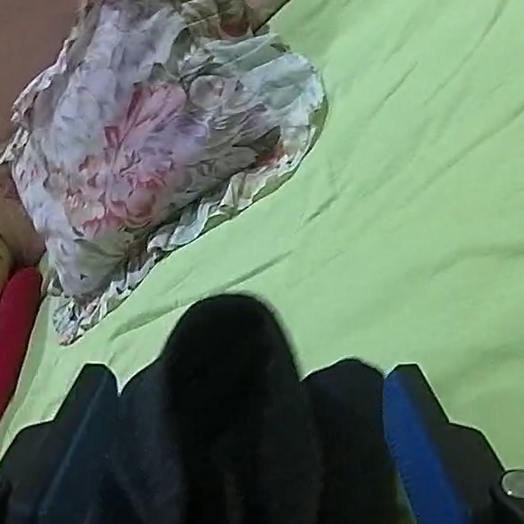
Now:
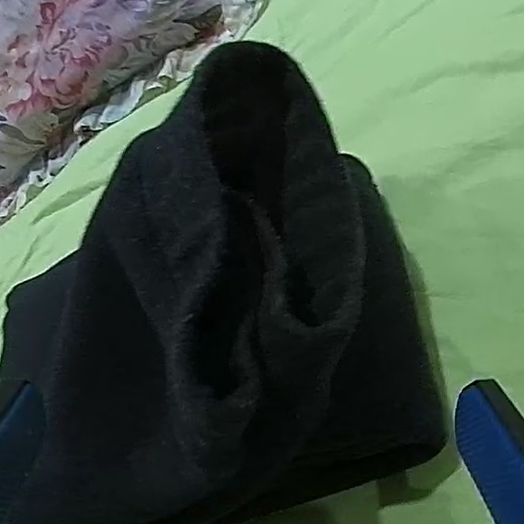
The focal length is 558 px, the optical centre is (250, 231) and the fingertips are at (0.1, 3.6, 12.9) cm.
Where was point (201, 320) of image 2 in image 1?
out of view
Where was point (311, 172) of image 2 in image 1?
[282, 428]
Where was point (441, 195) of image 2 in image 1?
[450, 400]
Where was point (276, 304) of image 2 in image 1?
out of view
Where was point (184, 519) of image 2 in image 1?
out of view
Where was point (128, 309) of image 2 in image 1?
out of view
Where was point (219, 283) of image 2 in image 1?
out of view
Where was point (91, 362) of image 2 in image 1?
out of view
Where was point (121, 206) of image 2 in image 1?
[117, 448]
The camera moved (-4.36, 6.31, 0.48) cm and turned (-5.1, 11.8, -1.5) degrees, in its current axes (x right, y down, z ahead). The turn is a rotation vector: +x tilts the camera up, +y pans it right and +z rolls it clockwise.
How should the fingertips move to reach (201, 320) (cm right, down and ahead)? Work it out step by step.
Same point in image 1: out of view, so can't triangulate
Depth ≈ 12.9 cm
Right of the camera = (x - centre x) * depth / focal length = (201 - 250) * 12.9 / 558 = -1.1 cm
Down from the camera = (y - centre y) * depth / focal length = (320 - 231) * 12.9 / 558 = 2.1 cm
From the fingertips = (right, down, depth) - fingertips = (-1.1, 2.1, 12.9) - (0.1, 3.6, 12.9) = (-1.2, -1.5, 0.0) cm
Between the fingers? maybe
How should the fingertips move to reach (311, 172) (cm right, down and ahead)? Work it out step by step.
Same point in image 1: (282, 428)
Lens distortion: small
With the camera's turn undone = (282, 428) rotated by (5.1, -11.8, 1.5) degrees = (163, 375)
Disparity in y = 375 - 172 = 203 px
Pixels from centre = 375 - 231 = 144 px
Depth = (focal length * move down - pixels from centre * move ahead) / disparity = (558 * 6.31 - 144 * 0.48) / 203 = (3520.98 - 69.12) / 203 = 3451.86 / 203 = 17.0 cm
Right of the camera = (x - centre x) * depth / focal length = (311 - 250) * 17.0 / 558 = 1.9 cm
Down from the camera = (y - centre y) * depth / focal length = (172 - 231) * 17.0 / 558 = -1.8 cm
From the fingertips = (right, down, depth) - fingertips = (1.9, -1.8, 17.0) - (0.1, 3.6, 12.9) = (1.8, -5.4, 4.1) cm
Between the fingers? no
